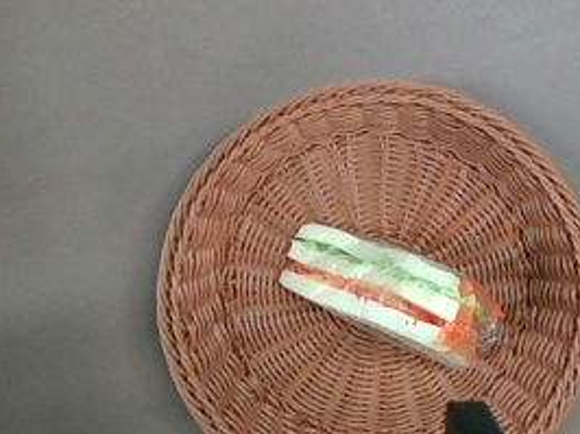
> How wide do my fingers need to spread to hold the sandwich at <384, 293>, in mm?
Just about 52 mm.
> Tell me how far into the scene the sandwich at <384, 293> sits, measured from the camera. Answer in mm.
I'd estimate 517 mm.
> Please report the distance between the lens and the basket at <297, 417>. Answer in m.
The basket at <297, 417> sits about 0.60 m away.
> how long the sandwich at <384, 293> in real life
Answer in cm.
Approximately 15 cm.
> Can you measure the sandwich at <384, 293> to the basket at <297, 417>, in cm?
The distance is about 15 cm.
